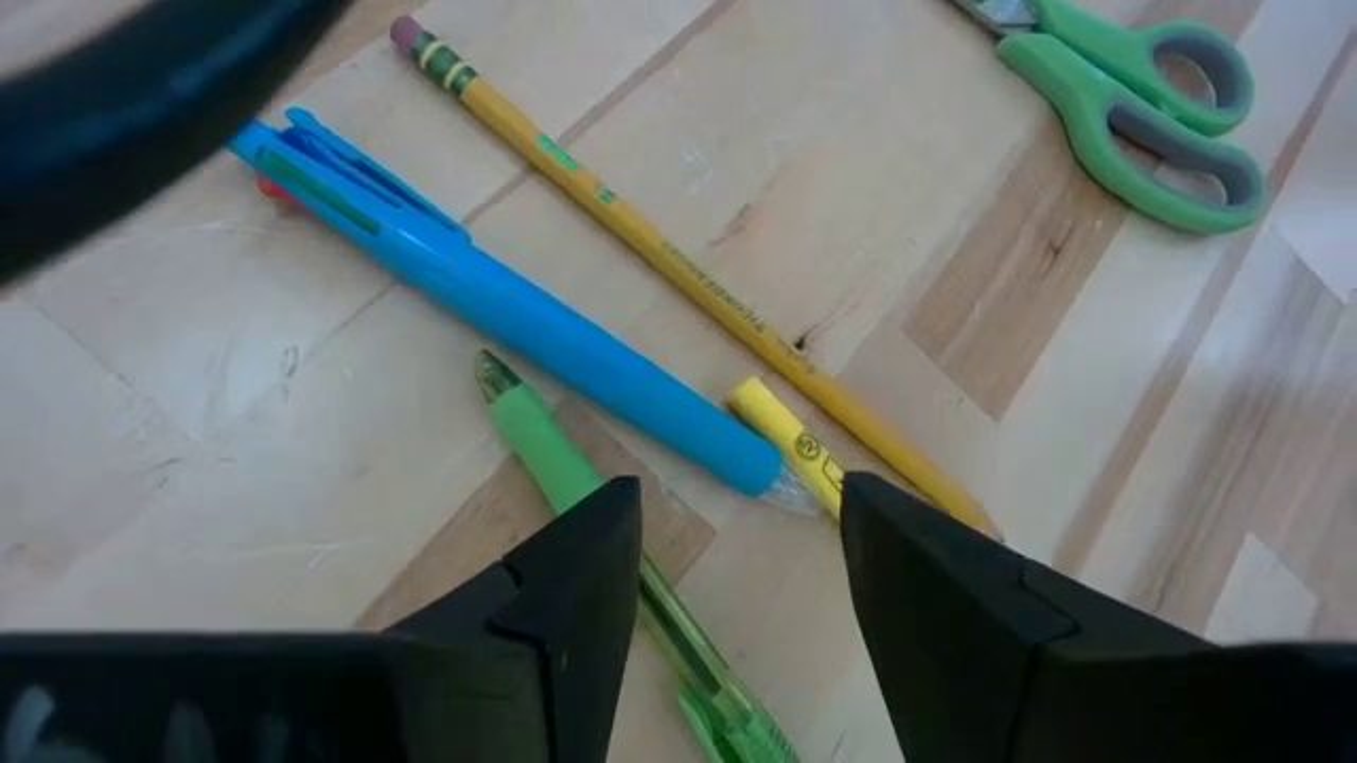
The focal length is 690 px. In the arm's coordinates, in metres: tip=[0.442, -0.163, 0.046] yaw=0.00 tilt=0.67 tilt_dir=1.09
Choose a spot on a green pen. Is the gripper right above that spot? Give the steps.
Green pen: at (556, 458)
Where the gripper would land: (653, 521)
Error right in the image: about -0.023 m
Error up in the image: about 0.012 m
Image right, in the arm's axes = (cos(yaw), sin(yaw)) = (cos(0.00), sin(0.00)) = (1.000, 0.000)
Image up, in the arm's axes = (-sin(yaw), cos(yaw)) = (0.000, 1.000)
Move = error right * image right + error up * image up = -0.023 * (1.000, 0.000) + 0.012 * (0.000, 1.000) = (-0.023, 0.012) m
Goal = tip + move = (0.442, -0.163) + (-0.023, 0.012) = (0.419, -0.151) m
Length of the move = sqrt((-0.023)^2 + 0.012^2) = 0.026 m
Lined up (within 0.02 m)? 0.026 >= 0.02, so no
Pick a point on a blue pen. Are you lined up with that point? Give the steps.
Blue pen: at (499, 308)
Where the gripper would land: (653, 521)
Error right in the image: about -0.037 m
Error up in the image: about 0.043 m
Image right, in the arm's axes = (cos(yaw), sin(yaw)) = (cos(0.00), sin(0.00)) = (1.000, 0.000)
Image up, in the arm's axes = (-sin(yaw), cos(yaw)) = (0.000, 1.000)
Move = error right * image right + error up * image up = -0.037 * (1.000, 0.000) + 0.043 * (0.000, 1.000) = (-0.037, 0.043) m
Goal = tip + move = (0.442, -0.163) + (-0.037, 0.043) = (0.405, -0.120) m
Length of the move = sqrt((-0.037)^2 + 0.043^2) = 0.057 m
Lined up (within 0.02 m)? 0.057 >= 0.02, so no
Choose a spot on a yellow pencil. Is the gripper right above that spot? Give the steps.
Yellow pencil: at (654, 240)
Where the gripper would land: (653, 521)
Error right in the image: about -0.002 m
Error up in the image: about 0.066 m
Image right, in the arm's axes = (cos(yaw), sin(yaw)) = (cos(0.00), sin(0.00)) = (1.000, 0.000)
Image up, in the arm's axes = (-sin(yaw), cos(yaw)) = (0.000, 1.000)
Move = error right * image right + error up * image up = -0.002 * (1.000, 0.000) + 0.066 * (0.000, 1.000) = (-0.002, 0.066) m
Goal = tip + move = (0.442, -0.163) + (-0.002, 0.066) = (0.440, -0.097) m
Length of the move = sqrt((-0.002)^2 + 0.066^2) = 0.066 m
Lined up (within 0.02 m)? 0.066 >= 0.02, so no
